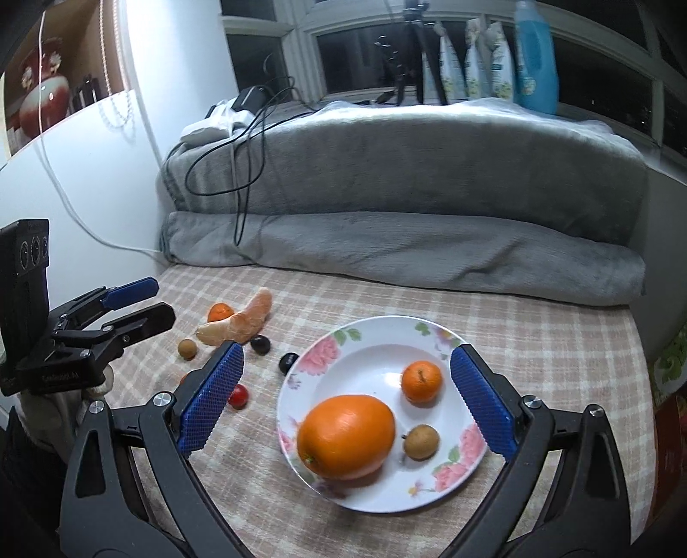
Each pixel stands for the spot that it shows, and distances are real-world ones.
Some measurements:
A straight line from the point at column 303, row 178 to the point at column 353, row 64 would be 34.8 inches long.
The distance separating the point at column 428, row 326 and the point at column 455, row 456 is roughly 4.9 inches.
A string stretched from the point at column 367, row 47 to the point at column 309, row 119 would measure 33.2 inches.
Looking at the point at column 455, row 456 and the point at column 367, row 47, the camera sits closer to the point at column 455, row 456.
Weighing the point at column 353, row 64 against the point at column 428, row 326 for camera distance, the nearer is the point at column 428, row 326.
